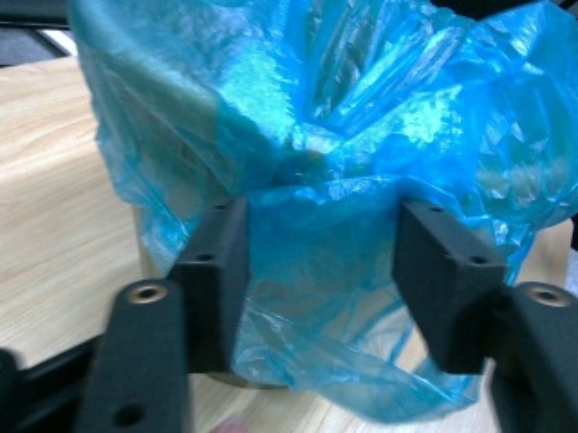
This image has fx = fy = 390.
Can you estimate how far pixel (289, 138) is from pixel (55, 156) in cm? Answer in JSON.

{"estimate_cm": 32.6}

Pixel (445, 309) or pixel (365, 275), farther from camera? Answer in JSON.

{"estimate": "pixel (365, 275)"}

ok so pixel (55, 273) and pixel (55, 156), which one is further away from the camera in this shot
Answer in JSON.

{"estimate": "pixel (55, 156)"}

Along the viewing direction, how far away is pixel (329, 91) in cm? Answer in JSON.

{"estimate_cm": 12.7}

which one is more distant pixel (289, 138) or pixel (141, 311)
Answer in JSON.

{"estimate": "pixel (289, 138)"}

